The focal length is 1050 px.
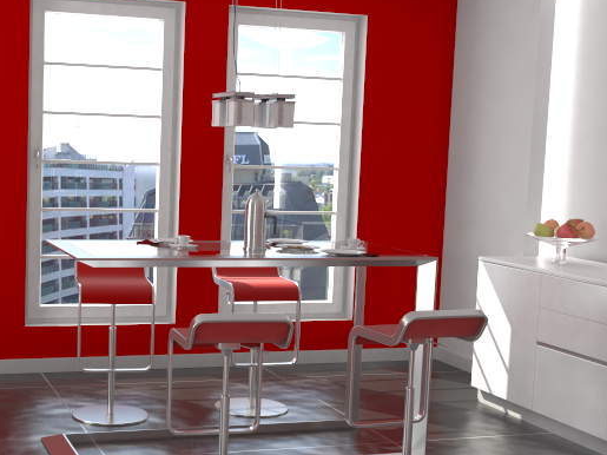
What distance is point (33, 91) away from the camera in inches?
256

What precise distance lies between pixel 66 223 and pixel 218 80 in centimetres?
137

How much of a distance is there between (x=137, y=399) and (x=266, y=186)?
1894mm

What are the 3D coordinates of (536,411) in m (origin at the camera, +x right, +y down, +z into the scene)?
(1.26, 1.01, 5.86)

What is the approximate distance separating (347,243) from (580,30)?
7.41 feet

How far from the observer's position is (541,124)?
266 inches

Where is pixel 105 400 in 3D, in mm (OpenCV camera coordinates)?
(-1141, 997, 5930)

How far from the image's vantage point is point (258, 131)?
715cm

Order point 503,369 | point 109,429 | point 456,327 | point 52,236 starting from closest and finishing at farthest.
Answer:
point 456,327 < point 109,429 < point 503,369 < point 52,236

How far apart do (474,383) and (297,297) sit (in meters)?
1.34

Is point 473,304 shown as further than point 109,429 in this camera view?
Yes

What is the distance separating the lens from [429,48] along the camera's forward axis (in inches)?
294

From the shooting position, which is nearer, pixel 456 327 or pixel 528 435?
pixel 456 327

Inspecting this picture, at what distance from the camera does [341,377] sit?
6895 mm

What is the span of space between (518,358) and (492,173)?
5.08 feet

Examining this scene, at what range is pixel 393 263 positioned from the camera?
4910mm

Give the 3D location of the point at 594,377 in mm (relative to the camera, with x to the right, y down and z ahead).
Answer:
(1451, 758, 5435)

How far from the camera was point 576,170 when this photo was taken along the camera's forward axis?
6666 mm

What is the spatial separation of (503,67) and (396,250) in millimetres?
2288

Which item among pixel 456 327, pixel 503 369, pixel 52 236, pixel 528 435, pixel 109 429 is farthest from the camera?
pixel 52 236

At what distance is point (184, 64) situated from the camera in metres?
6.77

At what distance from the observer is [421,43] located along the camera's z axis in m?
7.45
